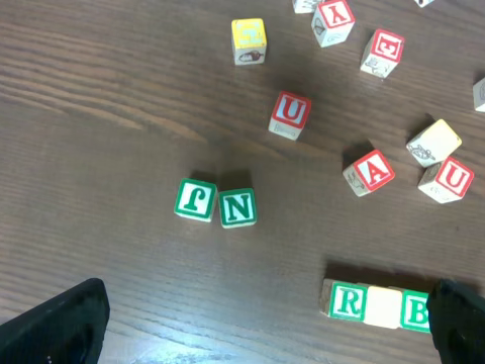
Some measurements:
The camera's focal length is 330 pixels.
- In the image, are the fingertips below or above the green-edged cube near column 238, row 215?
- below
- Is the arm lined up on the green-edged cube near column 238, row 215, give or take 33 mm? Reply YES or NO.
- NO
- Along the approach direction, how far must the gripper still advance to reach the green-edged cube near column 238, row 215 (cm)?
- around 16.2 cm
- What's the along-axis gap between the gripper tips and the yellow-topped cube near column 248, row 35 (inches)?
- around 10.4 in
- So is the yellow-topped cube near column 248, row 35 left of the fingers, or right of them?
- left
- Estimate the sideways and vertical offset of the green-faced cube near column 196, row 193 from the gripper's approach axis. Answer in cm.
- left: 5.6 cm, down: 5.6 cm
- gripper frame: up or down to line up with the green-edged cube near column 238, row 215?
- down
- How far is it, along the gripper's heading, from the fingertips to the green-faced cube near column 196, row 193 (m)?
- around 0.170 m
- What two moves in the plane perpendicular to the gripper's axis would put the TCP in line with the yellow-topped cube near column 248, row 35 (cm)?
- left: 1.5 cm, up: 6.0 cm
